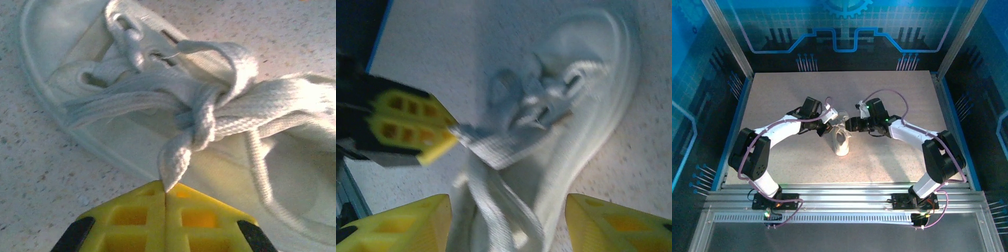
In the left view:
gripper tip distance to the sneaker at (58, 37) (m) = 0.102
